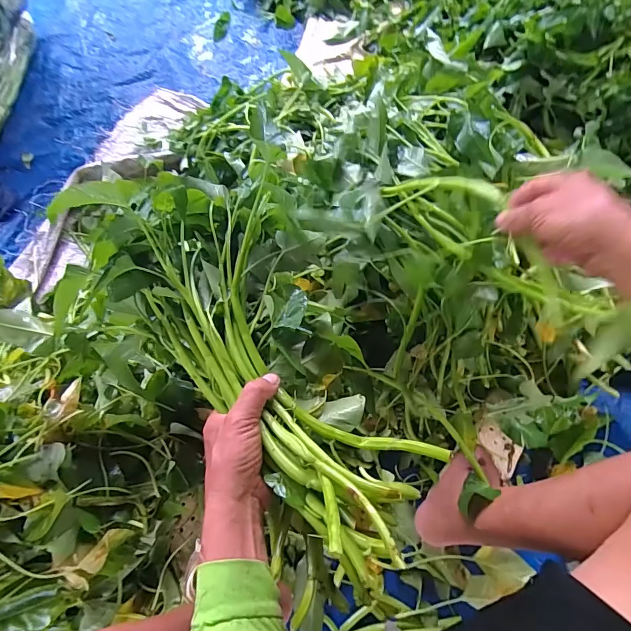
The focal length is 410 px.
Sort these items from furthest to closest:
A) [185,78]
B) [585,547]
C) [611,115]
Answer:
1. [185,78]
2. [611,115]
3. [585,547]

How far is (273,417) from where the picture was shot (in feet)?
1.402

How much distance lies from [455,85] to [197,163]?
584mm

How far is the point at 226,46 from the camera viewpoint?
1.260 m

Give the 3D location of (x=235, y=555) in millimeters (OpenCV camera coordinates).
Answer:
(-70, 212, 359)

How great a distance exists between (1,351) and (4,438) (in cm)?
25.1

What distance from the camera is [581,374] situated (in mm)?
743

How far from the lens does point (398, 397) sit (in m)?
0.732

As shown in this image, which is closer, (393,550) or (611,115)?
(393,550)

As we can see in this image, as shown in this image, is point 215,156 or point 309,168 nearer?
point 309,168

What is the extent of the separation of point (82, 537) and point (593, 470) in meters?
0.660

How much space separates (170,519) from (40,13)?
5.708 feet

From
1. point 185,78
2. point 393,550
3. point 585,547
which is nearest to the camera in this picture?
point 393,550

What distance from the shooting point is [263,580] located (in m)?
0.358

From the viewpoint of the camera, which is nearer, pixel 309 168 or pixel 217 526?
pixel 217 526

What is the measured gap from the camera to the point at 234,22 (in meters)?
1.269

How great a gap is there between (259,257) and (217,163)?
1.737ft

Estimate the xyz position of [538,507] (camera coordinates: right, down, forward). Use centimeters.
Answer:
(26.8, 23.1, 49.0)

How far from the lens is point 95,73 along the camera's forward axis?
1.234 meters

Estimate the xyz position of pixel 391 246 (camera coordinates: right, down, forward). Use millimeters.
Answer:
(125, -113, 667)

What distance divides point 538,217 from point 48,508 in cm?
66.1

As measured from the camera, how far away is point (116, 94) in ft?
3.892

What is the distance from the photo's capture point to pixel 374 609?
654 mm
